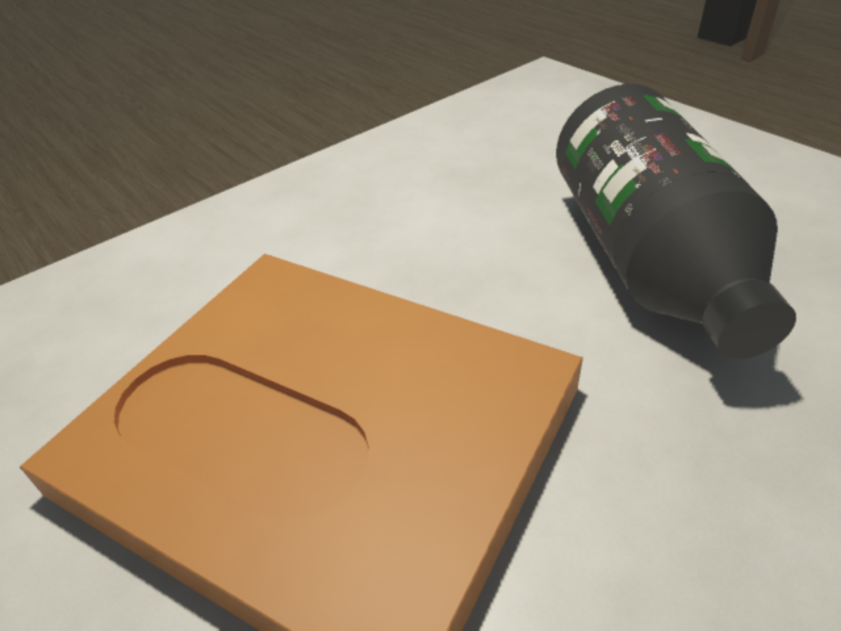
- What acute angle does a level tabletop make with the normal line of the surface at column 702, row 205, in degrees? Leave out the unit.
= 54
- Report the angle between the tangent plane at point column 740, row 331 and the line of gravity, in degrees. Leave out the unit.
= 0
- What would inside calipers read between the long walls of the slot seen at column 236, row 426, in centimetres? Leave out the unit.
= 4.9
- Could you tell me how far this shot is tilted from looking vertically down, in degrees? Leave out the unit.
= 47
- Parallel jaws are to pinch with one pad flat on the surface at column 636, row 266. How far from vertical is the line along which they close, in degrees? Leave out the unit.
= 86
